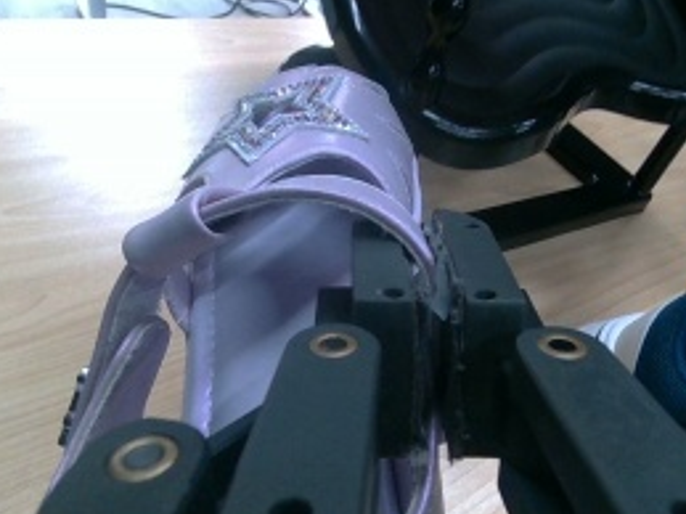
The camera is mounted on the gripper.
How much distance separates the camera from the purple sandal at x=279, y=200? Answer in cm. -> 10.7 centimetres or so.
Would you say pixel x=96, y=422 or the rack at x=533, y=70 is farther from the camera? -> It's the rack at x=533, y=70.
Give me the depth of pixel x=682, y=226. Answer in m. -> I'd say 0.422 metres.
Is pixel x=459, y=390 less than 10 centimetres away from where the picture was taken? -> Yes.
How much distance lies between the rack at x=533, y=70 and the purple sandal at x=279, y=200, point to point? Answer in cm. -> roughly 22.4 centimetres
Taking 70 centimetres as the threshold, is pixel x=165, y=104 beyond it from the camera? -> No.
